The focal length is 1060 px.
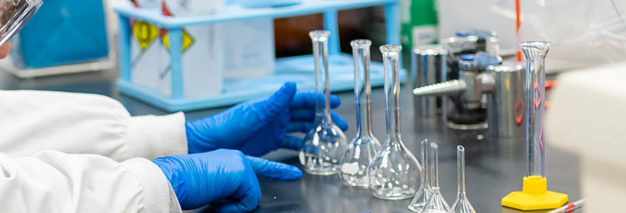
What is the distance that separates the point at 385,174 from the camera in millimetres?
1201

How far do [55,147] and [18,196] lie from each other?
1.14ft

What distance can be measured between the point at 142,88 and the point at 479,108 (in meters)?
0.54

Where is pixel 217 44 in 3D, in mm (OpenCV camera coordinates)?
(-144, -94, 1615)

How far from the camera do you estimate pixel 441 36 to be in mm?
1940

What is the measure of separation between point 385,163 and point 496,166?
175 mm

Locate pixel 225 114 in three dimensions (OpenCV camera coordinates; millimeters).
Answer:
(-115, 11, 1401)

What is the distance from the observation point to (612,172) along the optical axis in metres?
0.47

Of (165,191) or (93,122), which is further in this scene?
(93,122)

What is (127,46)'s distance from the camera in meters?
1.74

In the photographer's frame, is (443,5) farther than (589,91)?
Yes

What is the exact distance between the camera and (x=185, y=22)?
153 cm

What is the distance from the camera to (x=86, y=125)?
1295 millimetres

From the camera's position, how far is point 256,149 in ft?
4.63

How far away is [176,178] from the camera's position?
1104mm

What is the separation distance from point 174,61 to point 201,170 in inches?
20.0

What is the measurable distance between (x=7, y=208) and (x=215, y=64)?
758 mm

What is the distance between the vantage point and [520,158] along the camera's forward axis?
1.34 meters

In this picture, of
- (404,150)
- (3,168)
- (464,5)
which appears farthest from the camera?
(464,5)

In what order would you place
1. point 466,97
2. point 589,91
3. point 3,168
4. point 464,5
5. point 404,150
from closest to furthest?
point 589,91, point 3,168, point 404,150, point 466,97, point 464,5

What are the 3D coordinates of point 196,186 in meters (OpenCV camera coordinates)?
(-0.12, 0.08, 1.11)

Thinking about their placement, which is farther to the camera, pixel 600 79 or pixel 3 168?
pixel 3 168

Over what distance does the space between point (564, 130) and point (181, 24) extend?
1102 mm
